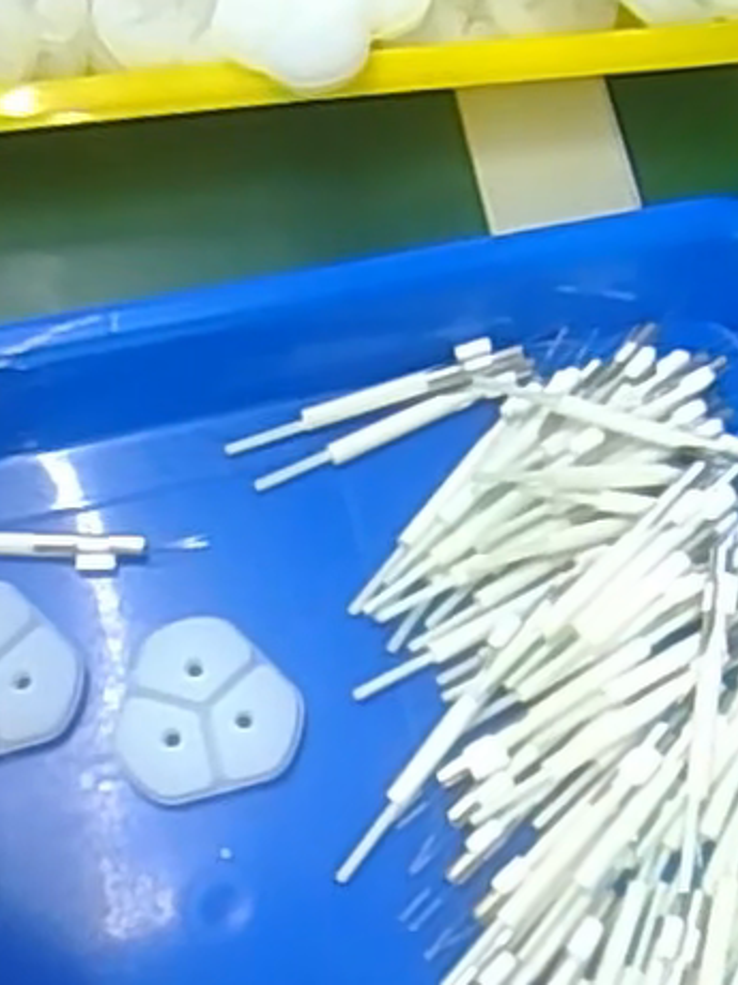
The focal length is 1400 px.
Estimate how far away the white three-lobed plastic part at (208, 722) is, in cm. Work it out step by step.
Edges: (116, 716), (304, 715)
Actual size ≈ 3.9 cm
Size in pixels = √((304 − 116)² + (716 − 715)²) = 188 px
Distance = focal length × actual size ÷ size in pixels = 1400 × 3.9 ÷ 188 = 29.0 cm
